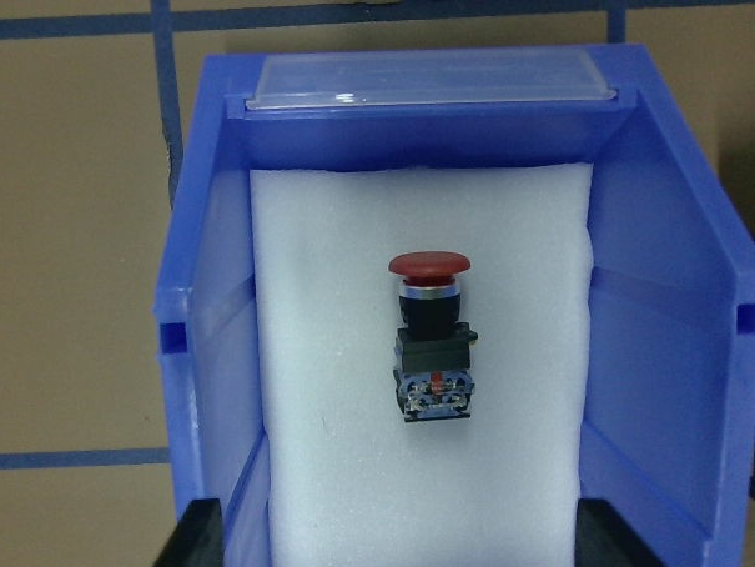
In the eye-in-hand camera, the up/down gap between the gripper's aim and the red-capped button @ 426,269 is 2.4 inches up.
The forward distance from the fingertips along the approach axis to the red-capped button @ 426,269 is 4.5 inches.
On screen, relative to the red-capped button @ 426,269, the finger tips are lower.
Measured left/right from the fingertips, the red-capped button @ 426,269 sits 0.7 inches right.
